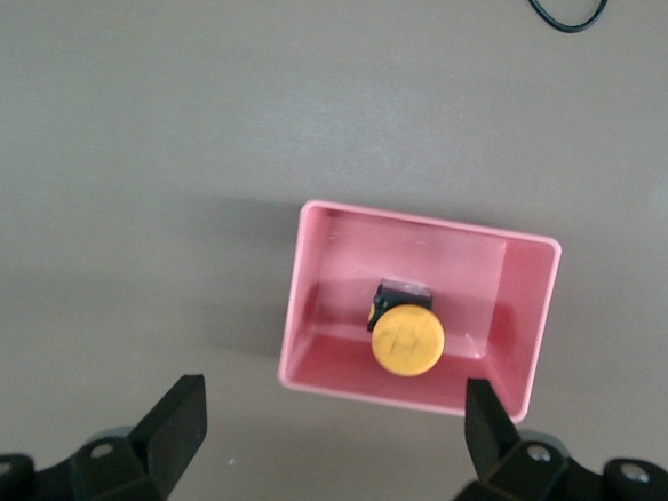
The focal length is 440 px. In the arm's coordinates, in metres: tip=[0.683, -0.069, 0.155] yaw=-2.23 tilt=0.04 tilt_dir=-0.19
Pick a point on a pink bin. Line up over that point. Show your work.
Pink bin: at (303, 294)
Spot straight below the gripper: (355, 295)
Error right in the picture ≈ -0.029 m
Error up in the picture ≈ 0.013 m
Picture right, in the arm's axes = (cos(yaw), sin(yaw)) = (cos(-2.23), sin(-2.23)) = (-0.612, -0.790)
Picture up, in the arm's axes = (-sin(yaw), cos(yaw)) = (0.790, -0.612)
Move = error right * picture right + error up * picture up = -0.029 * (-0.612, -0.790) + 0.013 * (0.790, -0.612) = (0.028, 0.015) m
Target = tip + move = (0.683, -0.069) + (0.028, 0.015) = (0.711, -0.054) m
Length of the move = sqrt(0.028^2 + 0.015^2) = 0.032 m
Lined up before moving (within 0.02 m)? 0.032 >= 0.02, so no
